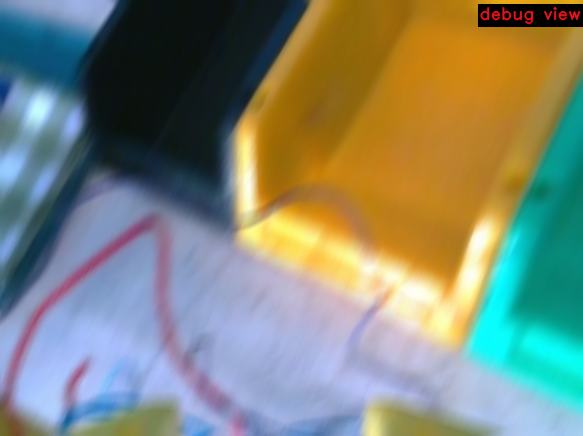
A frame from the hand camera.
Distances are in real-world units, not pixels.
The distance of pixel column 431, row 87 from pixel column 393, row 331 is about 135 mm.
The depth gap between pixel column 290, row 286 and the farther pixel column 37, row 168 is 89 mm.
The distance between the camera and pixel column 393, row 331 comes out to 272 mm.
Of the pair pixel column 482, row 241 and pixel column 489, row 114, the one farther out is pixel column 489, row 114.
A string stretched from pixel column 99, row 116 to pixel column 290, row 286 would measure 148 mm.
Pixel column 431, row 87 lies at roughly 308 mm from the camera.
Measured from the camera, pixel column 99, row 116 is 315 mm away.
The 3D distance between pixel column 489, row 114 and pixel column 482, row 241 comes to 112 mm.
